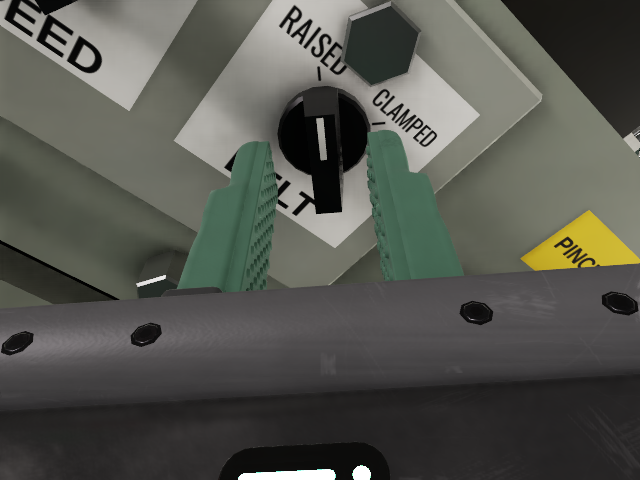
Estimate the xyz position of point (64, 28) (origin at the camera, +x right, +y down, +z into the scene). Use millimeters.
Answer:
(-85, -70, 158)

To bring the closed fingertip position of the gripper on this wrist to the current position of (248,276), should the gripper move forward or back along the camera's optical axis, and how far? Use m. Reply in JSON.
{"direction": "back", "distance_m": 0.055}

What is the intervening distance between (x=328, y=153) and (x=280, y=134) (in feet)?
0.092

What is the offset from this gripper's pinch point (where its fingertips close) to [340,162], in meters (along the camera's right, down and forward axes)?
(0.007, -0.001, 0.004)

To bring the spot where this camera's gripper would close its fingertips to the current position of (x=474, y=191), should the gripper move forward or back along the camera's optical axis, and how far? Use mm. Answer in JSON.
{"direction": "forward", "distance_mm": 42}

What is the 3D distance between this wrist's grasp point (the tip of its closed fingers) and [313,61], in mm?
35

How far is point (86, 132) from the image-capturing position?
18.1 cm

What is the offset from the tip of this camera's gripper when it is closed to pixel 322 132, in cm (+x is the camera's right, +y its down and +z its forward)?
(0.1, -0.7, -1.4)

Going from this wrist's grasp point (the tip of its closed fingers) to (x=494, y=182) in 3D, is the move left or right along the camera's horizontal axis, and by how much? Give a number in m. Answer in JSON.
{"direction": "right", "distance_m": 0.073}

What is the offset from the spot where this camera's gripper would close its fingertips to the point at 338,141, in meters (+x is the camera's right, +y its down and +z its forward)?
(0.006, -0.006, -0.003)

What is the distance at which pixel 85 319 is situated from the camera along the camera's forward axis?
0.256ft

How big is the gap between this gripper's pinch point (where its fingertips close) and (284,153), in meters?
0.021

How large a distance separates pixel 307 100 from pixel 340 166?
0.025m

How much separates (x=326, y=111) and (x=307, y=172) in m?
0.038

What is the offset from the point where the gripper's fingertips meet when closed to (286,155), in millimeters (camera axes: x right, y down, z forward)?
(-13, -5, 15)

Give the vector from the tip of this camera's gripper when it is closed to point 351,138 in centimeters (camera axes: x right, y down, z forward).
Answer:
(1.1, -1.1, 1.1)

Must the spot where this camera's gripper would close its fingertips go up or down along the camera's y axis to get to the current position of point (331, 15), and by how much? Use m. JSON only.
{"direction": "up", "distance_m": 0.047}

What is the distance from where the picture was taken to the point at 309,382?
0.211 ft

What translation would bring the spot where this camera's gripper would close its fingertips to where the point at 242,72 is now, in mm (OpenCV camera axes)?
(-27, -32, 5)

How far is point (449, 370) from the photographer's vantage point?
64 millimetres
